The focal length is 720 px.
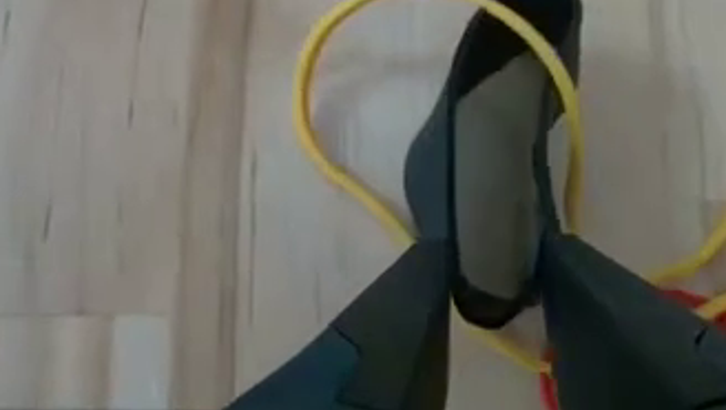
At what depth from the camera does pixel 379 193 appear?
12.9cm

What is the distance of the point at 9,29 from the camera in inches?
5.29

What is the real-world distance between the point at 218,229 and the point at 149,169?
16 millimetres

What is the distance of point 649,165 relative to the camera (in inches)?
5.12

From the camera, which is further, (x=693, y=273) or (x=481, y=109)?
(x=693, y=273)

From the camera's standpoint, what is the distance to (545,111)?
0.107 metres

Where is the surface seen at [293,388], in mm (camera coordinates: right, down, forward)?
(-6, 15, 63)

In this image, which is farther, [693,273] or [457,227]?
[693,273]

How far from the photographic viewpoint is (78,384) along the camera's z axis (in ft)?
0.407

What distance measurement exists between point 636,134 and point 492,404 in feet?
0.184

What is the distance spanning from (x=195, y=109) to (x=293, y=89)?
18 mm

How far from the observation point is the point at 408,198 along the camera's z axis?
0.411 ft

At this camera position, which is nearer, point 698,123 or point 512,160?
point 512,160

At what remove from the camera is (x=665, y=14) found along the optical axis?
0.444 ft

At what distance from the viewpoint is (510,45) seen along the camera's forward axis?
0.108 metres

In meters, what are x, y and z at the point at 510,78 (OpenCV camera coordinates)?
(0.023, -0.019, 0.107)

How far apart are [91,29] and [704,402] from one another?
0.119 m
